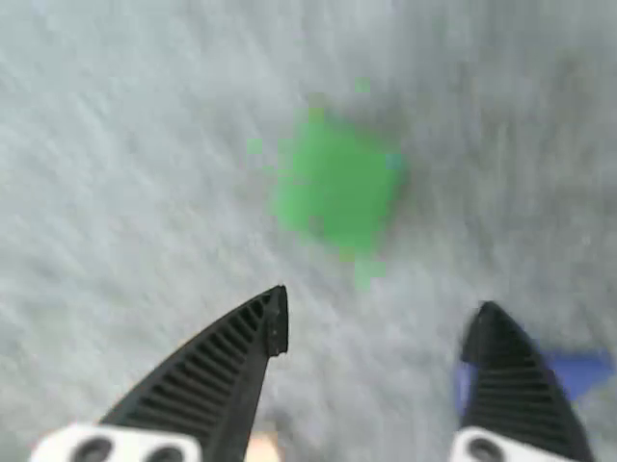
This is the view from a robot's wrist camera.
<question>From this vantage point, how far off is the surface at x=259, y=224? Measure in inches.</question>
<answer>around 6.3 inches</answer>
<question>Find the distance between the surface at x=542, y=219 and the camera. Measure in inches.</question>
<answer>around 5.7 inches</answer>
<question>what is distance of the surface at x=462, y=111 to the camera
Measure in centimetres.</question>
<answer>around 14.5 centimetres</answer>
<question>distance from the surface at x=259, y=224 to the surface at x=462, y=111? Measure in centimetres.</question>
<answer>around 8.0 centimetres</answer>
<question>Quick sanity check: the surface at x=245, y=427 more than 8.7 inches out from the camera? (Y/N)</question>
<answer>N</answer>
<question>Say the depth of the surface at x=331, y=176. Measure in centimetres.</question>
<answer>around 15.4 centimetres</answer>
